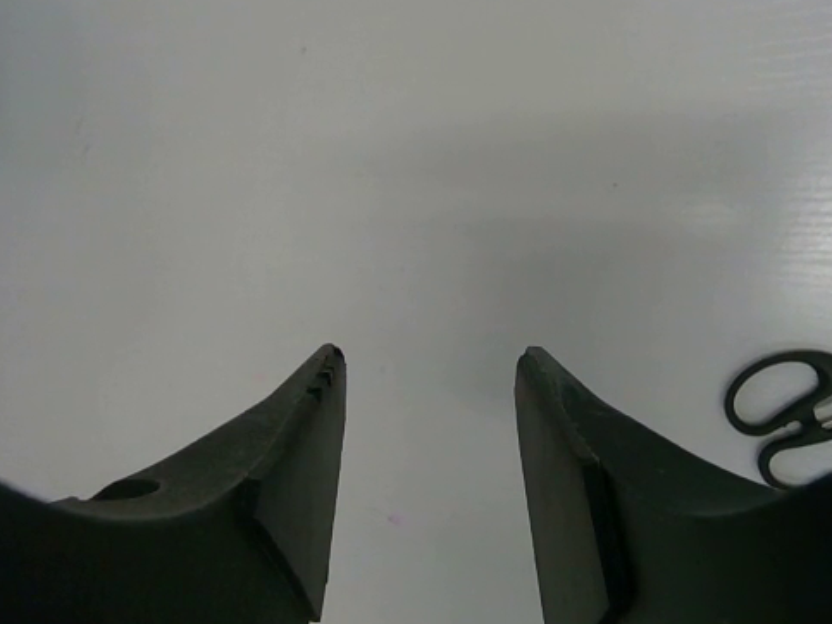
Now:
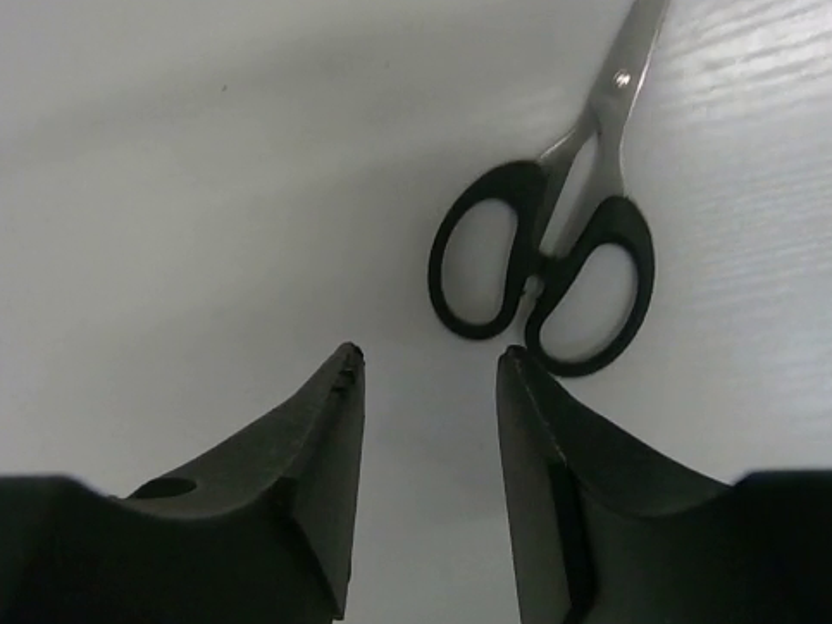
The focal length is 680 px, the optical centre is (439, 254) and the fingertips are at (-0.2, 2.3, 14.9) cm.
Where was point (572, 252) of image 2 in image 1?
out of view
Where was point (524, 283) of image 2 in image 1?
[790, 422]
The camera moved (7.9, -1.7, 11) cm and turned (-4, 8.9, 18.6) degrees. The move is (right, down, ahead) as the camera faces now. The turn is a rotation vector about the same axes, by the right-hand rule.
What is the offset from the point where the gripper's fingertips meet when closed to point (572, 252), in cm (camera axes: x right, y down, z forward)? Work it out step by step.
In image 1: out of view, so can't triangulate
Depth by eye ≈ 17.8 cm
Right of the camera = (x - centre x) × depth / focal length = (572 - 439) × 17.8 / 680 = 3.5 cm
Down from the camera = (y - centre y) × depth / focal length = (252 - 254) × 17.8 / 680 = -0.1 cm
From the fingertips = (right, down, depth) - fingertips = (3.5, -0.1, 17.8) - (-0.2, 2.3, 14.9) = (3.7, -2.4, 2.9) cm
Would the fingertips close on that exact spot? no
